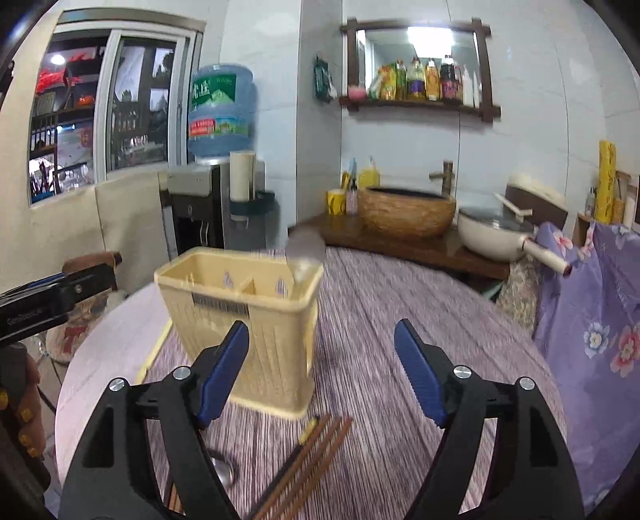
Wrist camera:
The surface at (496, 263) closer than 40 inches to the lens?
yep
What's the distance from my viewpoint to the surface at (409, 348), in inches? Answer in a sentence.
The camera is separated from the surface at (409, 348) by 3.7 inches.
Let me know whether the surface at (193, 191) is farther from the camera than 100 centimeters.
nope
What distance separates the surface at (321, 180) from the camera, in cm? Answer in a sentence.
From the lens, the surface at (321, 180) is about 107.0 centimeters away.
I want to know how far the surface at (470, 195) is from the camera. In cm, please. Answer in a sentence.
The surface at (470, 195) is at a depth of 94.9 centimeters.
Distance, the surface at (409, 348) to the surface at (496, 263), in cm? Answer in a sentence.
Measured in 3D, the distance from the surface at (409, 348) to the surface at (496, 263) is 72.6 centimeters.
